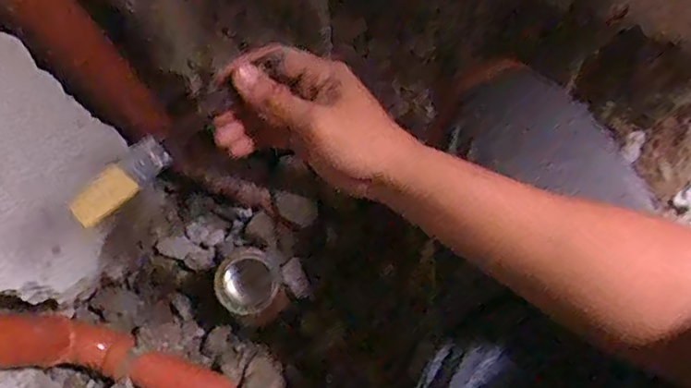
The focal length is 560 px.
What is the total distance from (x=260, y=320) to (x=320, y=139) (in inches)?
18.51

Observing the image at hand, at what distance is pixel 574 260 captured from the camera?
0.377 meters

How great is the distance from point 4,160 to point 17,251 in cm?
10.7

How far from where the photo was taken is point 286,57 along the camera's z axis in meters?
0.397

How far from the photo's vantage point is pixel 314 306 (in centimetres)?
80.3

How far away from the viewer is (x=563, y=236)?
37.6 centimetres

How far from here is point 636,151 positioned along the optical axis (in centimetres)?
69.4

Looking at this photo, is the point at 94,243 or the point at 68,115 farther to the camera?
the point at 94,243

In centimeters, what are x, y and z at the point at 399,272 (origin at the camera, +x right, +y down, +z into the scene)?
(7.1, 10.3, 74.2)

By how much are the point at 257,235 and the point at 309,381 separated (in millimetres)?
221

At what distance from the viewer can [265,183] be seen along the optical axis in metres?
0.810

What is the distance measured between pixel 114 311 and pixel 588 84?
74.8 cm

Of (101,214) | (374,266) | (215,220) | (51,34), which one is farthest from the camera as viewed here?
(215,220)

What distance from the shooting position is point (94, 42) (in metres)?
0.494

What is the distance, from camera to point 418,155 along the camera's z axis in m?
0.408

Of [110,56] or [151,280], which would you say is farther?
[151,280]

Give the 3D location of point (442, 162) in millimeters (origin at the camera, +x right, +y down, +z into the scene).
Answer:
(69, -23, 401)

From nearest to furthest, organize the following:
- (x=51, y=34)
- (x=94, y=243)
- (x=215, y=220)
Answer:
(x=51, y=34)
(x=94, y=243)
(x=215, y=220)

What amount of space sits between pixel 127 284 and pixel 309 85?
54.5 cm

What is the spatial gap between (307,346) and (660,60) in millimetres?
559

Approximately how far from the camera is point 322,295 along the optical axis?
0.808 meters

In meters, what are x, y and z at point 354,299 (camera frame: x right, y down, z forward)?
(0.012, 0.148, 0.789)

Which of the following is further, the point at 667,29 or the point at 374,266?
the point at 374,266
